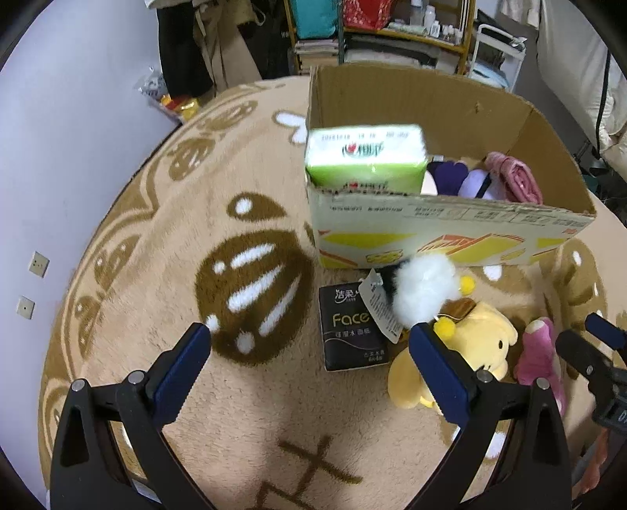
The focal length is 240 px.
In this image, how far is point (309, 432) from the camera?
0.499 ft

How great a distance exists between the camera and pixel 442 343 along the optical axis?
0.083 metres

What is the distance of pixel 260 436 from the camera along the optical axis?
0.151m

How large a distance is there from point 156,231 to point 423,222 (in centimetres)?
25.9

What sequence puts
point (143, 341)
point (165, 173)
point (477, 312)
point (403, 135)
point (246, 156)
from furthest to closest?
point (165, 173), point (246, 156), point (143, 341), point (477, 312), point (403, 135)

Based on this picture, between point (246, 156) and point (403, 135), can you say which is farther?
point (246, 156)

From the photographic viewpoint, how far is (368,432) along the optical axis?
5.76 inches

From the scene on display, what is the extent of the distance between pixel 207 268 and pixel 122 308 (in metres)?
0.121

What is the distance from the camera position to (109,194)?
0.774 meters

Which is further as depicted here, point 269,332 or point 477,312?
point 269,332

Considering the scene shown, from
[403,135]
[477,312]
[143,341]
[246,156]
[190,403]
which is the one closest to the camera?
[403,135]

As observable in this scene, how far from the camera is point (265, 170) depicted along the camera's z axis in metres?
0.249

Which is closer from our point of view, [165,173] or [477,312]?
[477,312]

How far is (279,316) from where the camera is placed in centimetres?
19.4

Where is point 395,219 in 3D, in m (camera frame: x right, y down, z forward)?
(0.045, -0.019, 0.120)

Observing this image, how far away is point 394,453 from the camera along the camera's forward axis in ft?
0.446

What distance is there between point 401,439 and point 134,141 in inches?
49.78

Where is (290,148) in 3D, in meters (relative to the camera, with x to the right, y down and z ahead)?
(-0.023, -0.126, 0.263)

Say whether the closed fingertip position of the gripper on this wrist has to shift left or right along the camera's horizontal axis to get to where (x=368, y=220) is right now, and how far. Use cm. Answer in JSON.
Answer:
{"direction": "right", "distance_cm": 3.0}

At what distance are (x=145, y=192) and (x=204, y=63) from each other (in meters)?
0.792

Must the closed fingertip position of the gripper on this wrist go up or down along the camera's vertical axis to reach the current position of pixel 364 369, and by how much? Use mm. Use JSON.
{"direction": "down", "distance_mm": 53}

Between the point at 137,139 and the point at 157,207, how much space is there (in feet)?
2.962

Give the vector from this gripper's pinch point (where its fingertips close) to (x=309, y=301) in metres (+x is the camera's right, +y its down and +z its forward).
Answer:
(0.000, 0.002, 0.066)

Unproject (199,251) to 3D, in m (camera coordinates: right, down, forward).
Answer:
(-0.107, -0.004, 0.218)

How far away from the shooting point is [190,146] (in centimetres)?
32.4

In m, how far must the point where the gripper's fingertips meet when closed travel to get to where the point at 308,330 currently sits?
0.062
